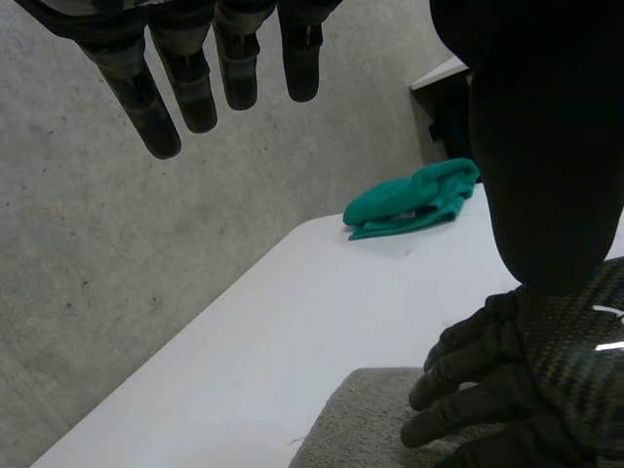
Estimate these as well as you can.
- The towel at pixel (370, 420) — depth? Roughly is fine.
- 11 in
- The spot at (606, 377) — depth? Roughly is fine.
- 6 in
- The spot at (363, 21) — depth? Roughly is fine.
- 54 in
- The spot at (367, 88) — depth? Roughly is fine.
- 53 in
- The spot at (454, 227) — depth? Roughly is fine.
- 24 in
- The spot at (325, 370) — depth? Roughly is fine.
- 17 in
